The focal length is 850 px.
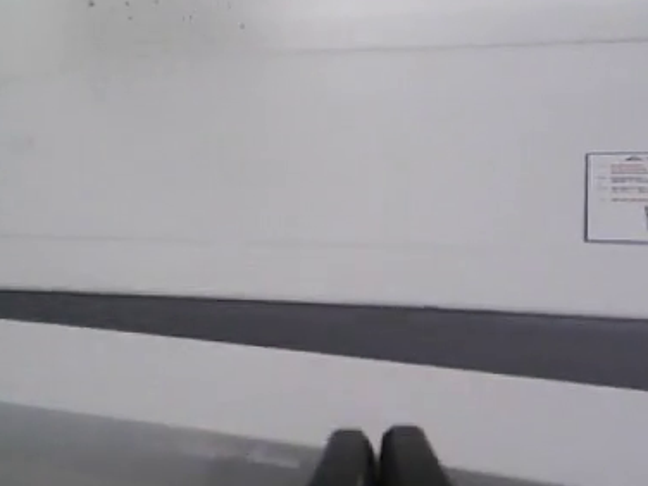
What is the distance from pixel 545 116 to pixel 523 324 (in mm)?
144

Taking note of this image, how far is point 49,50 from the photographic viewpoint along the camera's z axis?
1.720 feet

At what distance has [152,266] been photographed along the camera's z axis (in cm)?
20.6

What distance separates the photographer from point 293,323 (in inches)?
6.93

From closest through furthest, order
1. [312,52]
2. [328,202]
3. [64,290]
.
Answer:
[64,290], [328,202], [312,52]

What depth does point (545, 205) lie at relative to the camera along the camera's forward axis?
213 mm

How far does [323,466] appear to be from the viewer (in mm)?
102

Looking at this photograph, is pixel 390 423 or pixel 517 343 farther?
pixel 517 343

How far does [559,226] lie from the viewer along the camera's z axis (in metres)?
0.201

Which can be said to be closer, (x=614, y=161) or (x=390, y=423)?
(x=390, y=423)

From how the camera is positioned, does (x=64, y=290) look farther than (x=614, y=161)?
No

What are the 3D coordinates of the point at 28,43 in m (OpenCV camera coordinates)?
(-0.176, -0.119, 0.528)

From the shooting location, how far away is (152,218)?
23.8 centimetres

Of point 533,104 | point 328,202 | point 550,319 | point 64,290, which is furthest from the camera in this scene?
point 533,104

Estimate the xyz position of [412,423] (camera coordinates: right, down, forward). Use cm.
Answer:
(1.4, 2.8, 13.1)

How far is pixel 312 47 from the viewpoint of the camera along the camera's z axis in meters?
0.469

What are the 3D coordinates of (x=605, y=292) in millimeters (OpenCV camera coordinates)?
(57, 10, 168)

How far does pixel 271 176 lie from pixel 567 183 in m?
0.088

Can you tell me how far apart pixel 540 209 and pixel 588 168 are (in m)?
0.033

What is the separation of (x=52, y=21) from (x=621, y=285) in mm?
432

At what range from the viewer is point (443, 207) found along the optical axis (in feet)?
0.722

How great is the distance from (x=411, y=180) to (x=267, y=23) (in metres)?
0.258

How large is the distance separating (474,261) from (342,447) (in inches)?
3.53
